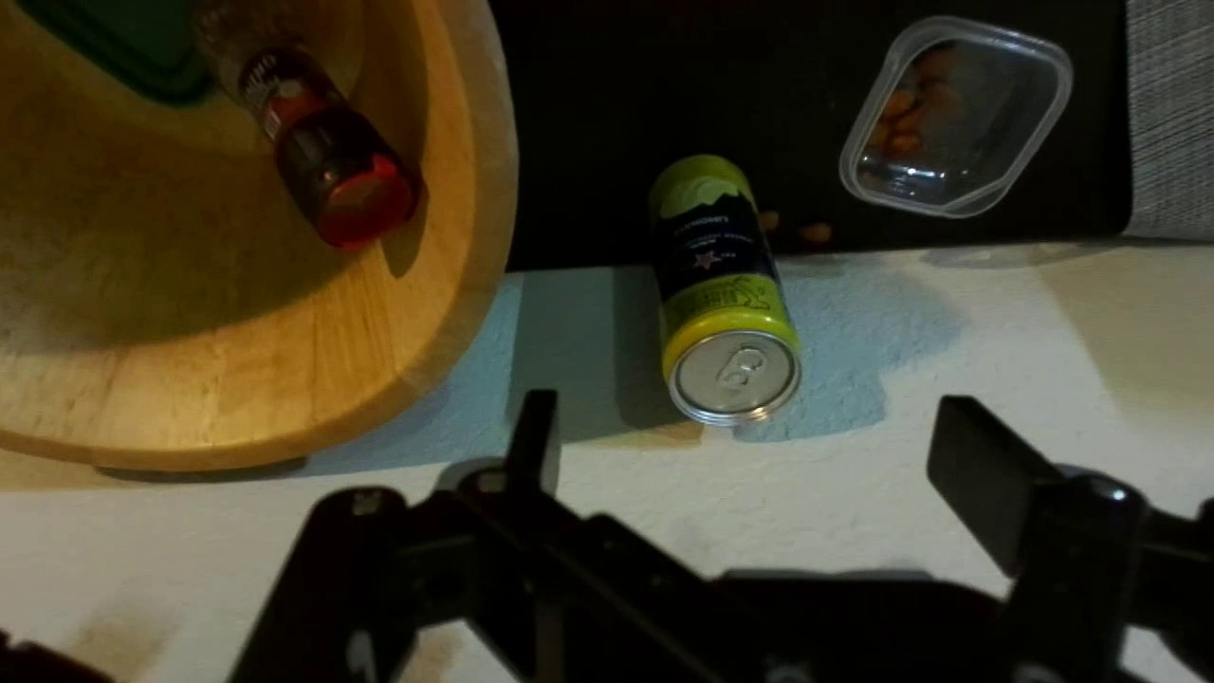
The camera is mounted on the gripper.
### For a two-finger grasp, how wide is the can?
roughly 50 mm

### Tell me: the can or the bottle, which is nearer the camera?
the bottle

